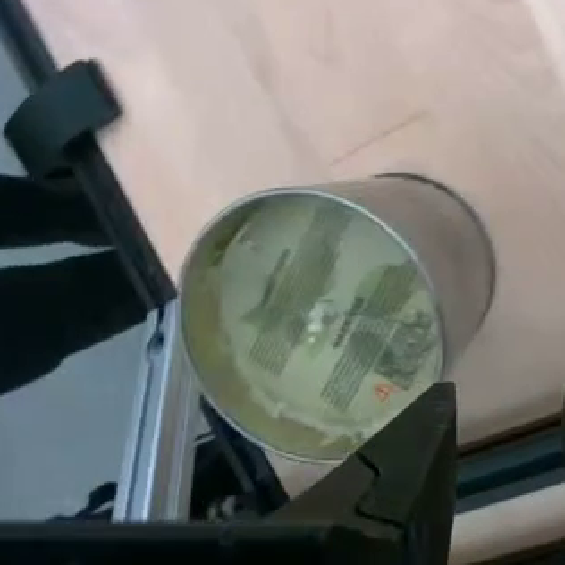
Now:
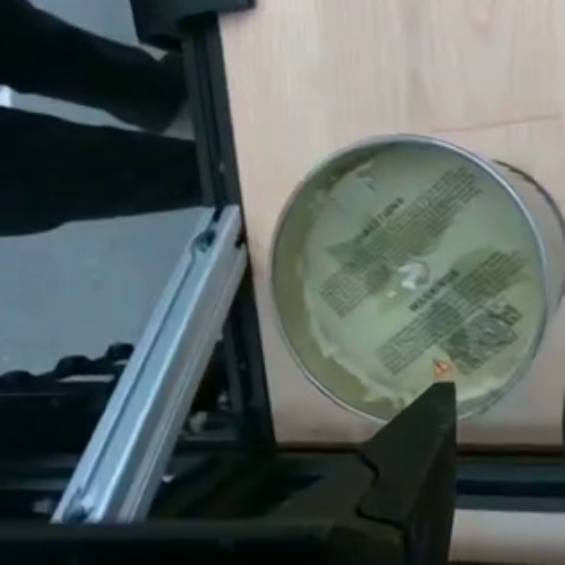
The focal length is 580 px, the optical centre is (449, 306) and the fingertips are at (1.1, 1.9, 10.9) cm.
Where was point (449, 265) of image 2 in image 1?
[352, 294]
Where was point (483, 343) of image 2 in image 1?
[410, 355]
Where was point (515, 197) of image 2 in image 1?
[373, 216]
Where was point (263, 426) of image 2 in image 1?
[275, 494]
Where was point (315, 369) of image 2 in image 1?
[265, 433]
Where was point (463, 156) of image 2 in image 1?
[316, 194]
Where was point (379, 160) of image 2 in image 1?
[253, 221]
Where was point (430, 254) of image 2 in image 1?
[331, 291]
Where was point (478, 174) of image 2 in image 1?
[339, 204]
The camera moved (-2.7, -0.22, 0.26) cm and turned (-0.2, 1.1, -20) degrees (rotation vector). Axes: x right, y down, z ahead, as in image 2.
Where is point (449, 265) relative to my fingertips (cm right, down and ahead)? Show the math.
Match in image 1: (352, 294)
Lens distortion: small
Without the rotation = (352, 294) rotated by (0.2, -1.1, 20) degrees = (351, 257)
Shift in x = 351 - 449 = -98 px
Pixels from centre = 351 - 449 = -98 px
Depth = (focal length * move right - pixels from centre * move ahead) / shift = (580 * (-2.7) - (-98) * 0.26) / (-98) = (-1566 - (-25.48)) / (-98) = -1540.52 / (-98) = 15.7 cm
Right of the camera = (x - centre x) * depth / focal length = (449 - 449) * 15.7 / 580 = 0.0 cm
Down from the camera = (y - centre y) * depth / focal length = (265 - 306) * 15.7 / 580 = -1.1 cm
Offset = (right, down, depth) - fingertips = (0.0, -1.1, 15.7) - (1.1, 1.9, 10.9) = (-1.1, -3.0, 4.8) cm
Would the fingertips close on that exact spot? no
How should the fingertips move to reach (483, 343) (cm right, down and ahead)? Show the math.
Match in image 1: (410, 355)
Lens distortion: small
Without the rotation = (410, 355) rotated by (0.2, -1.1, 20) degrees = (385, 335)
Shift in x = 385 - 483 = -98 px
Pixels from centre = 385 - 449 = -64 px
Depth = (focal length * move right - pixels from centre * move ahead) / shift = (580 * (-2.7) - (-64) * 0.26) / (-98) = (-1566 - (-16.64)) / (-98) = -1549.36 / (-98) = 15.8 cm
Right of the camera = (x - centre x) * depth / focal length = (483 - 449) * 15.8 / 580 = 0.9 cm
Down from the camera = (y - centre y) * depth / focal length = (343 - 306) * 15.8 / 580 = 1.0 cm
Offset = (right, down, depth) - fingertips = (0.9, 1.0, 15.8) - (1.1, 1.9, 10.9) = (-0.2, -0.9, 4.9) cm
Would the fingertips close on that exact spot? no
